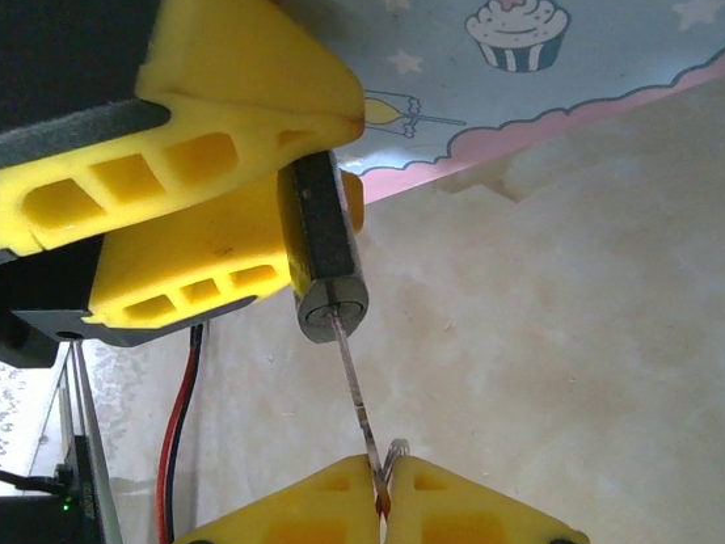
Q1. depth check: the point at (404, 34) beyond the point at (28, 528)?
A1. No.

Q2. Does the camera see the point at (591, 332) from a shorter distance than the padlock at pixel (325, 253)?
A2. No.

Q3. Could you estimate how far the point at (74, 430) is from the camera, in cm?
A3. About 52.6 cm.

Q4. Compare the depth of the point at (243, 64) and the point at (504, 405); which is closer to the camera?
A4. The point at (243, 64).

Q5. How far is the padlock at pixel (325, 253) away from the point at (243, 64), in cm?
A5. About 3.0 cm.

